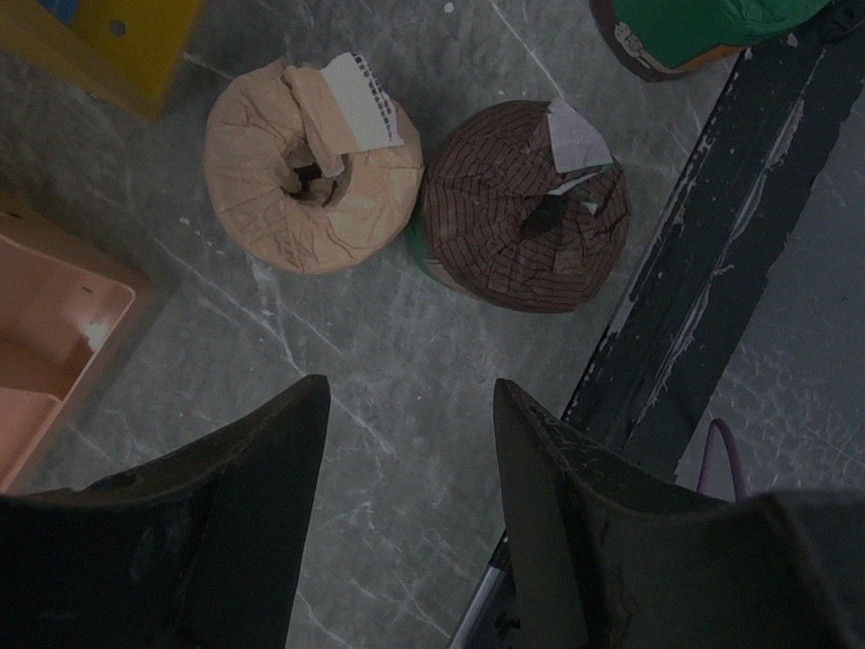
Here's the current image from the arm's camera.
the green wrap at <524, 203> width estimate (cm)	11.6
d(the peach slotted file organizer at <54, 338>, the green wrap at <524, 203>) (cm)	32.0
